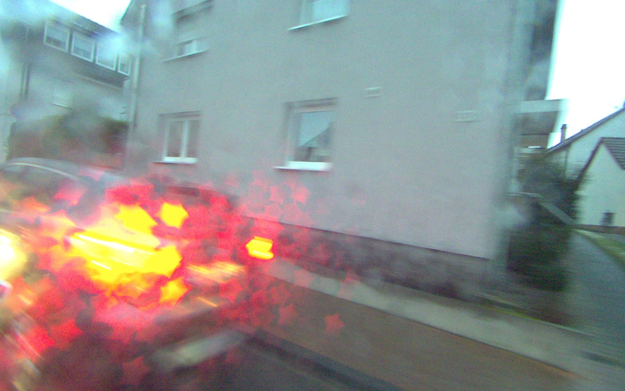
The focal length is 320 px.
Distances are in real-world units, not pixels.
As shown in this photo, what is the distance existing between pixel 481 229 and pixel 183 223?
3.86 meters

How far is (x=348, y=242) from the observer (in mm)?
5349

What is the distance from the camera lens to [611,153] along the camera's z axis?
1761cm

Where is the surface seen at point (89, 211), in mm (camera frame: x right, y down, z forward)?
(-1468, 43, 2097)

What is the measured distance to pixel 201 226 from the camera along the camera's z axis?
288 cm

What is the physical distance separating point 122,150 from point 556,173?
12326mm

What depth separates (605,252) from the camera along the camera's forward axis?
9468 millimetres

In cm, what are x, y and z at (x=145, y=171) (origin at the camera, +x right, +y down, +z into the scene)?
(-490, -92, 934)

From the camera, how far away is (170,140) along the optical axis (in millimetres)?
9417

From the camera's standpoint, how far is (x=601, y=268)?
7529 mm

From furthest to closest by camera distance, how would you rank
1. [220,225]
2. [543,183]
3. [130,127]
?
1. [130,127]
2. [543,183]
3. [220,225]

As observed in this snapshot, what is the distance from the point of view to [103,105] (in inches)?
747

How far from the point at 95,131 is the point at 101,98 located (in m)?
12.3

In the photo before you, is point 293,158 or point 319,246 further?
point 293,158

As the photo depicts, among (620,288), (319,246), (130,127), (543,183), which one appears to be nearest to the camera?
(319,246)

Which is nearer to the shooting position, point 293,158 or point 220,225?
point 220,225

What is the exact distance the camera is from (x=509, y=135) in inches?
178

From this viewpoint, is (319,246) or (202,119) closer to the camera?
(319,246)

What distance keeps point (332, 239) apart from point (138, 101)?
8.10 m

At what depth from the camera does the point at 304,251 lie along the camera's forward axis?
5201 mm

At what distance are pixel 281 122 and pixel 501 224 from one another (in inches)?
171

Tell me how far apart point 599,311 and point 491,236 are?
2470mm

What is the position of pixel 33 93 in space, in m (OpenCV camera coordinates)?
(-14.26, -5.42, 16.33)
